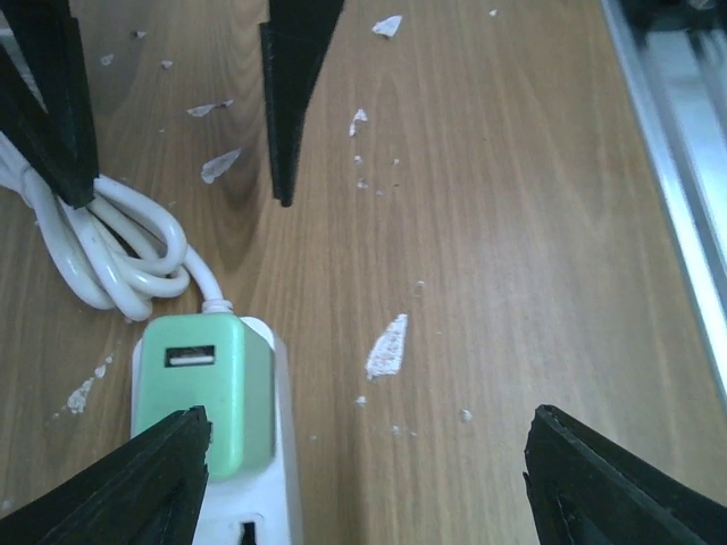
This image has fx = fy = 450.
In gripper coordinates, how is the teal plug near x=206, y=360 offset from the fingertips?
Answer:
38 mm to the left / 7 mm up / 17 mm forward
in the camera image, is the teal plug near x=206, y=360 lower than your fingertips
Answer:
no
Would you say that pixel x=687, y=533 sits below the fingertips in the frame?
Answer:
yes
